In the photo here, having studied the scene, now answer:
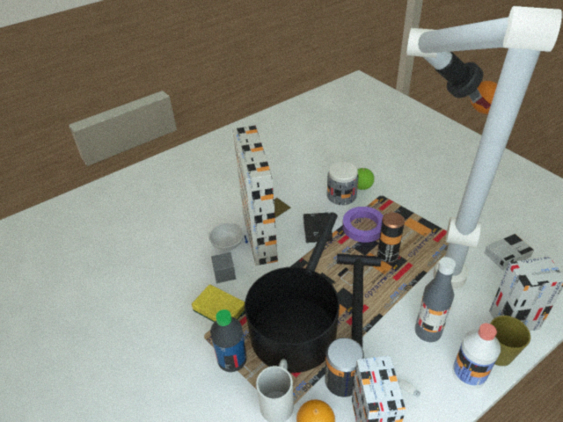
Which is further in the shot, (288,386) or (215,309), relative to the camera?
(215,309)

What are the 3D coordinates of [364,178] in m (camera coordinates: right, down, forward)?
(0.239, -0.092, 1.433)

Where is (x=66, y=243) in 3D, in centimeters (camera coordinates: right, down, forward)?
(-58.8, 9.0, 136.2)

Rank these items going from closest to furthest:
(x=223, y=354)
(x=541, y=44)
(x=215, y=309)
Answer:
1. (x=541, y=44)
2. (x=223, y=354)
3. (x=215, y=309)

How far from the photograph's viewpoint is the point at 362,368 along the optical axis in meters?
0.881

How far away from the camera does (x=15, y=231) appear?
1.405m

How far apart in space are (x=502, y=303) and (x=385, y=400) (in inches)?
16.07

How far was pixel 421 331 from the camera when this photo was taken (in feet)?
3.558

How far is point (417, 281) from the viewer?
1218mm

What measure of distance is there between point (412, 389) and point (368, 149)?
2.734 feet

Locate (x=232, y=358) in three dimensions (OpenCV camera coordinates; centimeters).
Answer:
(-10.1, 30.4, 102.5)

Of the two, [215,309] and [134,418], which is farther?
[215,309]

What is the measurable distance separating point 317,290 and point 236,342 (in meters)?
0.238

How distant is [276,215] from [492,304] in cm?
59.8

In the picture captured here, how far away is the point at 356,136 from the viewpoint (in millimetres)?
1676

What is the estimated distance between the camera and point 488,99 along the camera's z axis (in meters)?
1.161

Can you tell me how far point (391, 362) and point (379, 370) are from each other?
0.088 feet

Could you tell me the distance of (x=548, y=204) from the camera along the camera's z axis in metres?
1.400

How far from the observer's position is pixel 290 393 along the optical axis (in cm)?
93.1

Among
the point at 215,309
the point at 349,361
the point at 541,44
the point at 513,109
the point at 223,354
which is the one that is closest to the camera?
the point at 541,44

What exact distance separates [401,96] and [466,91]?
2.410ft

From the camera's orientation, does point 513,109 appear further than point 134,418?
No

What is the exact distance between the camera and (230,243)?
1334 millimetres
